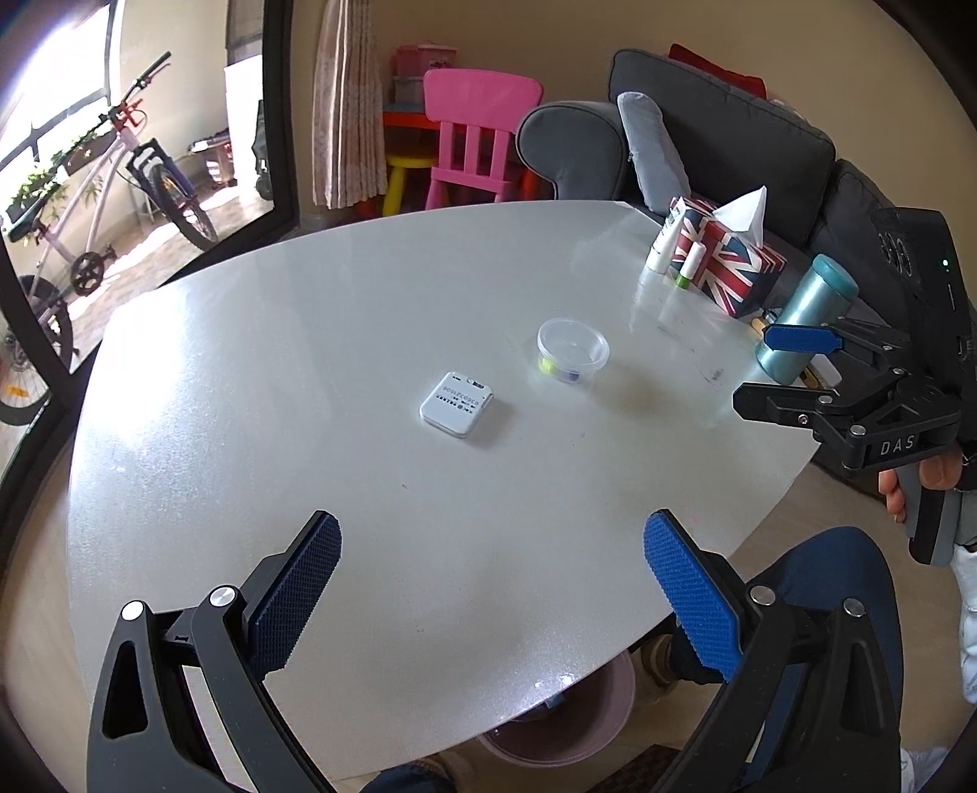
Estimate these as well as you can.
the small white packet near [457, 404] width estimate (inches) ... 1.6
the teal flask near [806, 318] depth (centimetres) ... 28.9
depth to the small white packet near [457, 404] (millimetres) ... 265
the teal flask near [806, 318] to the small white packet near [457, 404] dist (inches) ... 14.8
